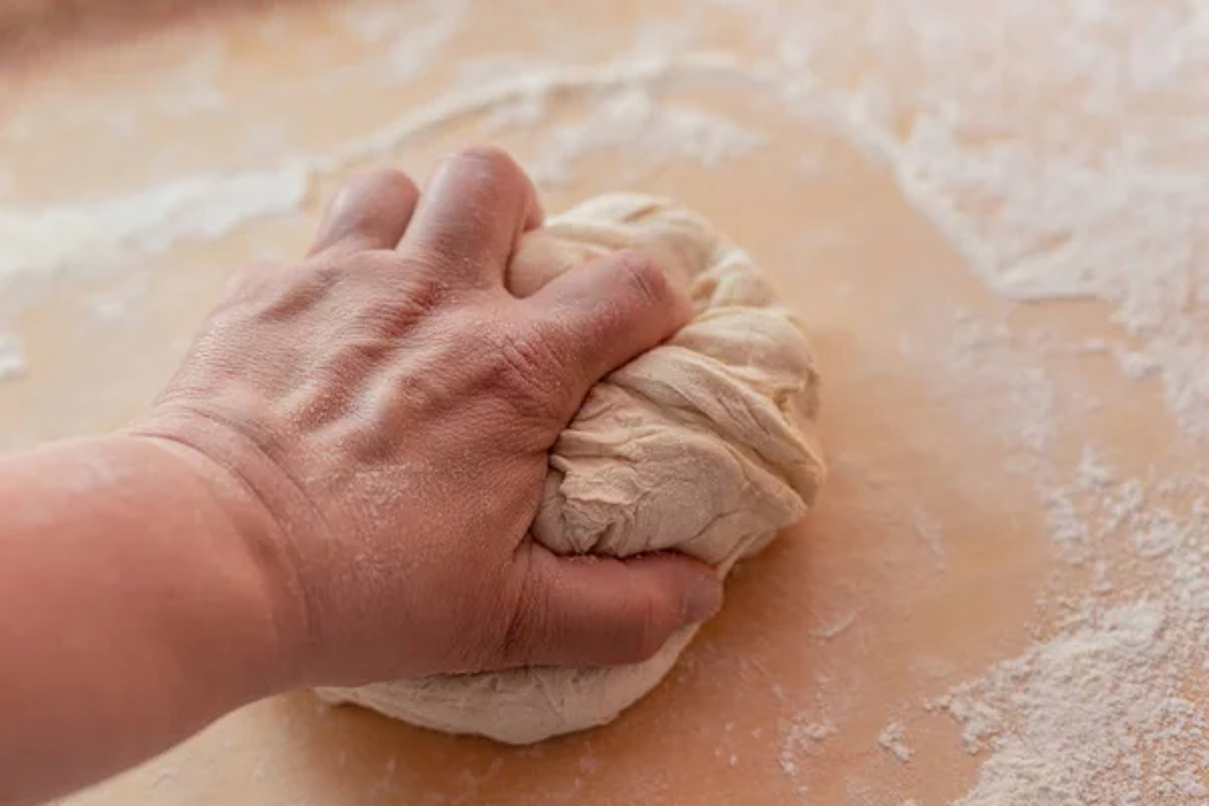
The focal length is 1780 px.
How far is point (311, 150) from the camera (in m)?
0.606
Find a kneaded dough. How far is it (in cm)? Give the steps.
Position in the image: (647, 460)
Edge pixels: (514, 742), (744, 254)
Apparent size = √((744 - 514)² + (742 - 254)²) = 539 px
True size ≈ 13.5 cm
Depth = focal length · true size / apparent size = 1780 · 13.5 / 539 = 44.6 cm
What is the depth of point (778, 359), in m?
0.459
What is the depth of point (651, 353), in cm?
45.4
